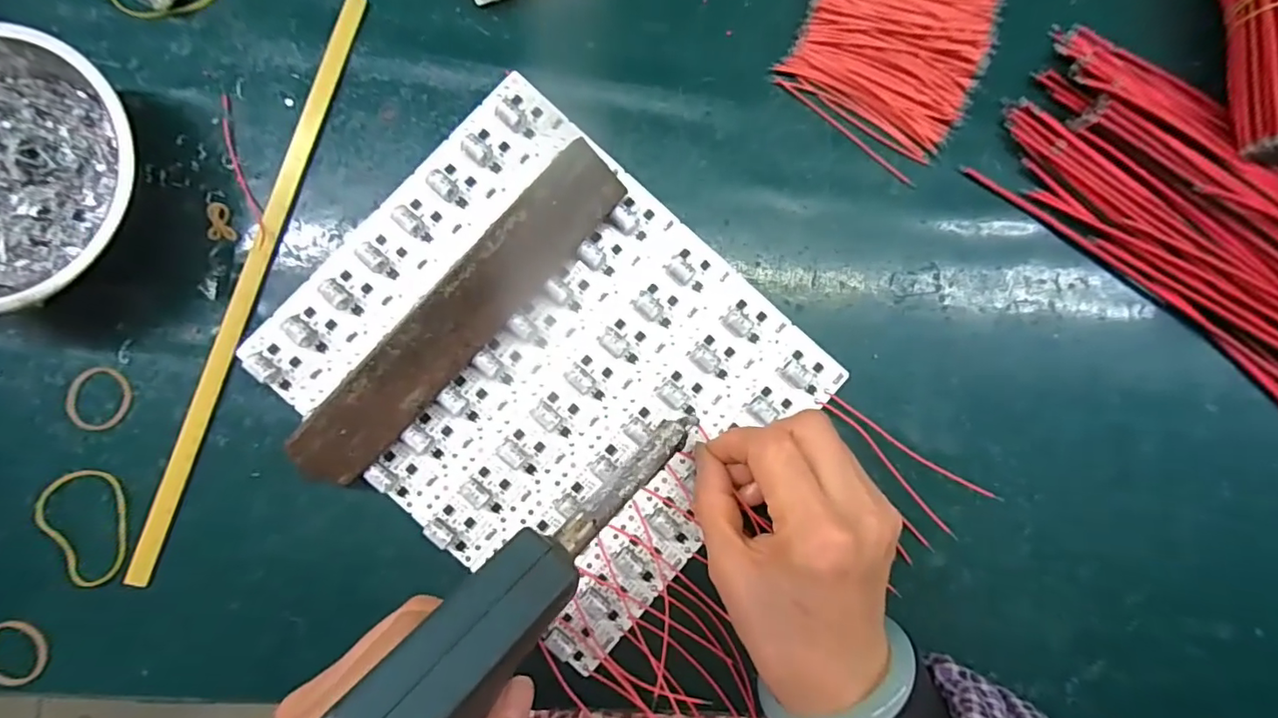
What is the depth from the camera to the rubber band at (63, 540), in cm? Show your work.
Edges: (81, 469), (81, 588)
True span across the view ~ 5.8 cm
Apparent span = 588 - 469 = 119 px
Focal length ~ 540 px
Depth = focal length * true span / apparent span = 540 * 5.8 / 119 = 26.3 cm
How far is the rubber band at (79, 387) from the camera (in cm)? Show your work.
Edges: (64, 399), (133, 399)
True span across the view ~ 3.4 cm
Apparent span = 133 - 64 = 69 px
Depth = focal length * true span / apparent span = 540 * 3.4 / 69 = 26.6 cm
